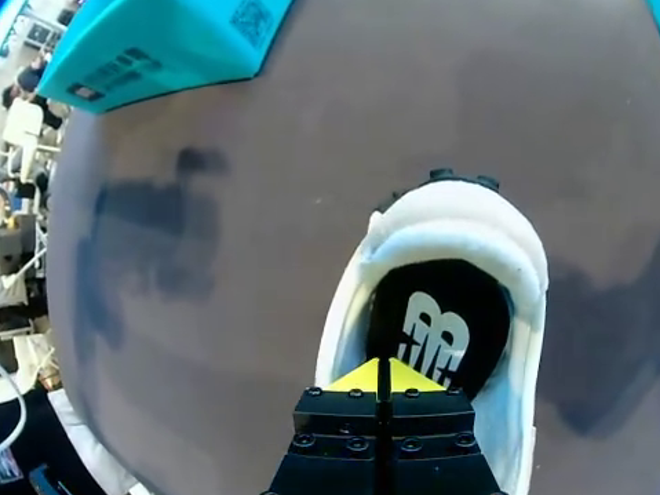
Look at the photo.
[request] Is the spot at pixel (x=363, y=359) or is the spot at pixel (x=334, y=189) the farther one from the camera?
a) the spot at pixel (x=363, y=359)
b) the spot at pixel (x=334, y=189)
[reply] b) the spot at pixel (x=334, y=189)
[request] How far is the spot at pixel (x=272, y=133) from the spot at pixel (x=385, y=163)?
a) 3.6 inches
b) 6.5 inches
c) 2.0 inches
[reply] a) 3.6 inches
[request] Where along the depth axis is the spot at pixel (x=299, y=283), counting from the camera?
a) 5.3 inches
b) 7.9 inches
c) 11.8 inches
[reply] b) 7.9 inches
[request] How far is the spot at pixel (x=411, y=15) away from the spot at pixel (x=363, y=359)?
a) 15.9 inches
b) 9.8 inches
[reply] b) 9.8 inches
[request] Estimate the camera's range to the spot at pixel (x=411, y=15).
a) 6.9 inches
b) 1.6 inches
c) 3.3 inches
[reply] a) 6.9 inches
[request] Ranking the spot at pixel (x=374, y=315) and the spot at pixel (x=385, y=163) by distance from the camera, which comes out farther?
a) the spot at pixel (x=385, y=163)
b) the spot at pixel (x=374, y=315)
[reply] a) the spot at pixel (x=385, y=163)
